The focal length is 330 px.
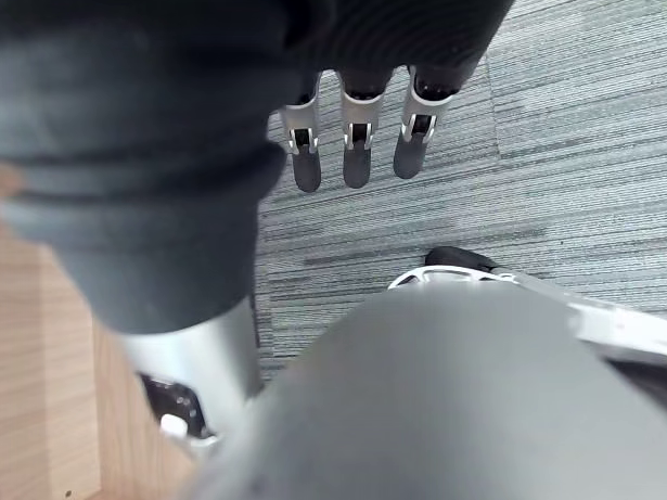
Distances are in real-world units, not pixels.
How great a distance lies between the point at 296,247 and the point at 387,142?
278 millimetres

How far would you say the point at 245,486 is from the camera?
0.070 m

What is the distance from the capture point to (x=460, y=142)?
0.600 m

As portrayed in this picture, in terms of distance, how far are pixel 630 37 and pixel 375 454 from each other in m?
0.729

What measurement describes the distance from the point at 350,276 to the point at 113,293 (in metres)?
0.602

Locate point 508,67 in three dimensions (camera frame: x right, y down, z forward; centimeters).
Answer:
(29.3, -30.6, 58.1)

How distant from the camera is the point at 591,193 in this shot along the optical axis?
0.533 metres

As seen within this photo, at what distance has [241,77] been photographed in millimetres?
53

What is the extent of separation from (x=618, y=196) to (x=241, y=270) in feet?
2.109

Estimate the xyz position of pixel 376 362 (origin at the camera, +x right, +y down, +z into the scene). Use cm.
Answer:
(1.4, 3.7, 10.9)

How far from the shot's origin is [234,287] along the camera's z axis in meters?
0.070

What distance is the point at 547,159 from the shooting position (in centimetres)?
55.5

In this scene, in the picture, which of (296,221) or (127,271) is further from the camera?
(296,221)

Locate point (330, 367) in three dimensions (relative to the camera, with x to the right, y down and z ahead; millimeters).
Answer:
(-1, 38, 107)

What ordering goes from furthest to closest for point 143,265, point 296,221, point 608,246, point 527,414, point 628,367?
point 296,221 > point 608,246 > point 628,367 > point 527,414 > point 143,265

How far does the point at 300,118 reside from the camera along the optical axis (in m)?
0.139

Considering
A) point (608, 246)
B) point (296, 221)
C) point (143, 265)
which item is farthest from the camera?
point (296, 221)

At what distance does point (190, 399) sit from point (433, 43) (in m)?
0.094

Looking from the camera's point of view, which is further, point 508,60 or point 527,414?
point 508,60

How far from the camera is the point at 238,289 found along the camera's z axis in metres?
0.071

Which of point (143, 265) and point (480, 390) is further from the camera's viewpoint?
point (480, 390)

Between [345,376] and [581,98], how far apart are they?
2.127 ft

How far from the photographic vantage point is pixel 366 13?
63mm
